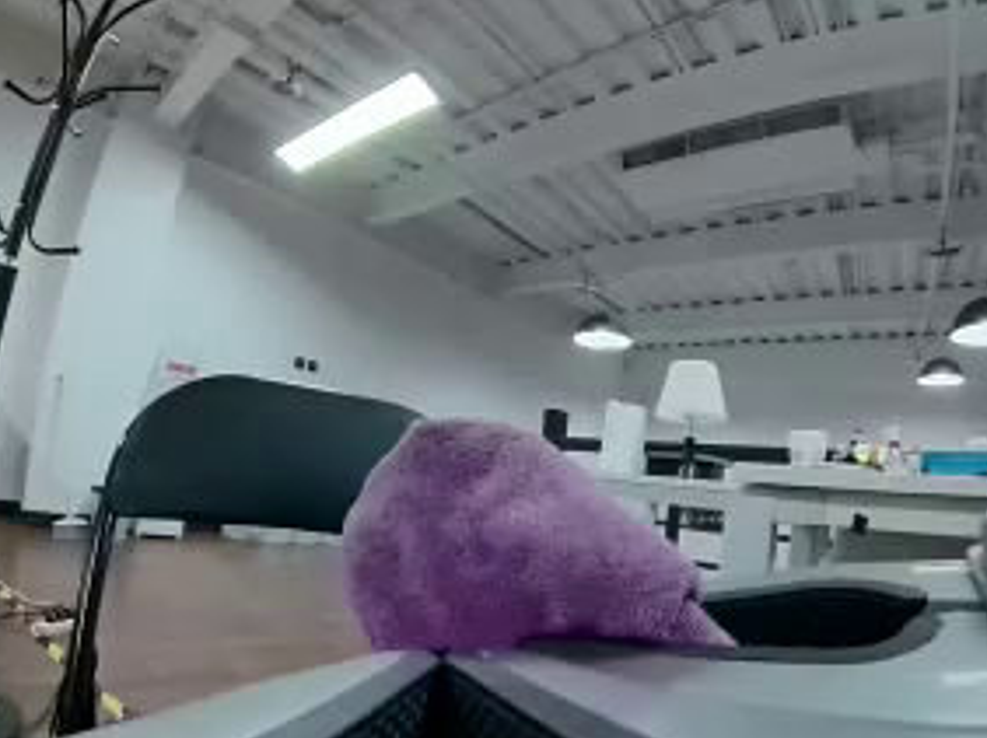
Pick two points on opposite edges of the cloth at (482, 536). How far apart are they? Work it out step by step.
Real span ~ 8.4 cm
Edge pixels: (344, 536), (663, 536)
Span in pixels = 663 - 344 = 319 px
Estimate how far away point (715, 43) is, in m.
2.304
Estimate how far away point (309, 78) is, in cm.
261.0
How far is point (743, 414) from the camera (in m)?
4.861
